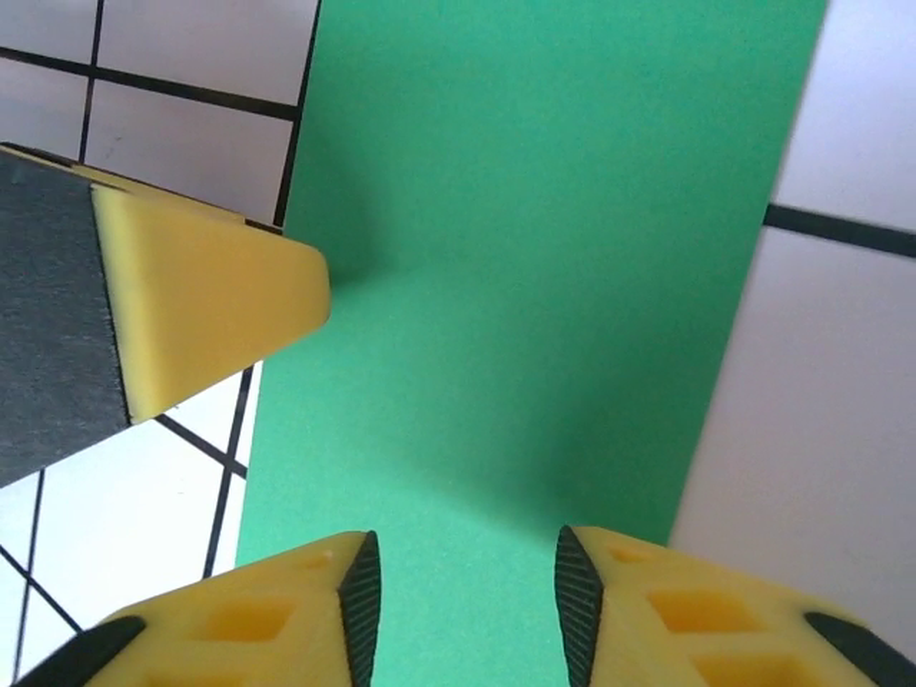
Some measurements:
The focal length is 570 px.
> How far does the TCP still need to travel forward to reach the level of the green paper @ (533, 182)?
Measured along the approach axis, the fingertips are short of the green paper @ (533, 182) by 51 millimeters.
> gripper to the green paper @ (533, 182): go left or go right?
From the hand's current position, the green paper @ (533, 182) is to the right.
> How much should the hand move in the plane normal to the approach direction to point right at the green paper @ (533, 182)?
The alignment correction needed for the green paper @ (533, 182) in the gripper's own frame is 13 millimeters to the right and 51 millimeters up.
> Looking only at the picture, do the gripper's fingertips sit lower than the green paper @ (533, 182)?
Yes.
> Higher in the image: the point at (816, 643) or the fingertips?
In the image, the fingertips appear higher than the point at (816, 643).
